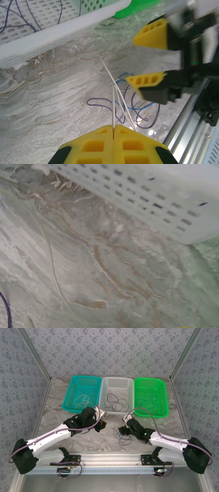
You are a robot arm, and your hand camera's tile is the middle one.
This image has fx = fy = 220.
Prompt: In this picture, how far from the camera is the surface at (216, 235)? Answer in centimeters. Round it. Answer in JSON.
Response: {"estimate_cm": 15}

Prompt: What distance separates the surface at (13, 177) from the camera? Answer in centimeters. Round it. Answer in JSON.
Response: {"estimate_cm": 21}

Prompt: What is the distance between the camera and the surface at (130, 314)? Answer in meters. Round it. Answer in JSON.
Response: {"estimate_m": 0.16}

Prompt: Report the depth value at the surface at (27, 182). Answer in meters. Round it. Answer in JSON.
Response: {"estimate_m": 0.21}

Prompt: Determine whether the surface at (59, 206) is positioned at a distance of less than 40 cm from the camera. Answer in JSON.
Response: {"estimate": true}

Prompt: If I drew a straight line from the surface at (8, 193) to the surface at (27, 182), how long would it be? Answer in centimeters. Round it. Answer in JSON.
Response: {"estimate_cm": 2}

